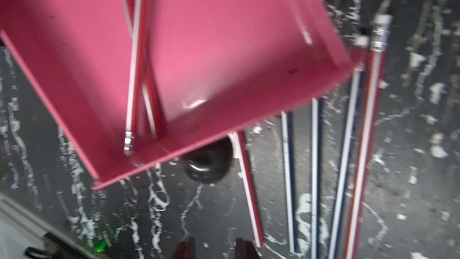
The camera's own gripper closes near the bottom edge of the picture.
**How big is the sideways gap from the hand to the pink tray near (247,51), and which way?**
Right: 15 millimeters.

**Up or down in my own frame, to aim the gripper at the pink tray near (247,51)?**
Up.

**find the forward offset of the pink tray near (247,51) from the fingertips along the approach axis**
77 millimeters.

